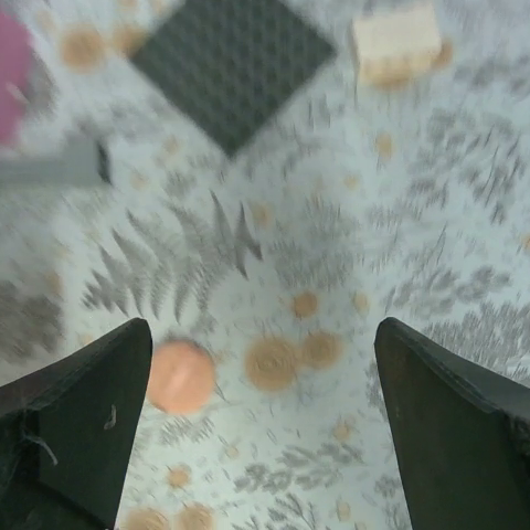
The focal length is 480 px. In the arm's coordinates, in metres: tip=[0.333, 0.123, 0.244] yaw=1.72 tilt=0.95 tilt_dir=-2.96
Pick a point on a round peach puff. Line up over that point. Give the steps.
Round peach puff: at (181, 375)
Spot straight below the gripper: (282, 315)
Error right in the image ≈ -0.080 m
Error up in the image ≈ -0.048 m
Image right, in the arm's axes = (cos(yaw), sin(yaw)) = (cos(1.72), sin(1.72)) = (-0.149, 0.989)
Image up, in the arm's axes = (-sin(yaw), cos(yaw)) = (-0.989, -0.149)
Move = error right * image right + error up * image up = -0.080 * (-0.149, 0.989) + (-0.048) * (-0.989, -0.149) = (0.059, -0.072) m
New position = tip + move = (0.333, 0.123) + (0.059, -0.072) = (0.392, 0.051) m
Distance to move = sqrt(0.059^2 + (-0.072)^2) = 0.093 m
Lined up already (within 0.02 m)? 0.093 >= 0.02, so no
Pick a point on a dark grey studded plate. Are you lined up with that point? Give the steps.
Dark grey studded plate: at (232, 61)
Spot straight below the gripper: (282, 315)
Error right in the image ≈ -0.039 m
Error up in the image ≈ 0.211 m
Image right, in the arm's axes = (cos(yaw), sin(yaw)) = (cos(1.72), sin(1.72)) = (-0.149, 0.989)
Image up, in the arm's axes = (-sin(yaw), cos(yaw)) = (-0.989, -0.149)
Move = error right * image right + error up * image up = -0.039 * (-0.149, 0.989) + 0.211 * (-0.989, -0.149) = (-0.203, -0.070) m
New position = tip + move = (0.333, 0.123) + (-0.203, -0.070) = (0.130, 0.053) m
Distance to move = sqrt((-0.203)^2 + (-0.070)^2) = 0.215 m
Lined up (within 0.02 m)? 0.215 >= 0.02, so no
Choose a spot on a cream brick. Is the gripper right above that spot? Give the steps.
Cream brick: at (395, 39)
Spot straight below the gripper: (282, 315)
Error right in the image ≈ 0.092 m
Error up in the image ≈ 0.214 m
Image right, in the arm's axes = (cos(yaw), sin(yaw)) = (cos(1.72), sin(1.72)) = (-0.149, 0.989)
Image up, in the arm's axes = (-sin(yaw), cos(yaw)) = (-0.989, -0.149)
Move = error right * image right + error up * image up = 0.092 * (-0.149, 0.989) + 0.214 * (-0.989, -0.149) = (-0.225, 0.059) m
New position = tip + move = (0.333, 0.123) + (-0.225, 0.059) = (0.108, 0.182) m
Distance to move = sqrt((-0.225)^2 + 0.059^2) = 0.233 m
Lined up (within 0.02 m)? 0.233 >= 0.02, so no
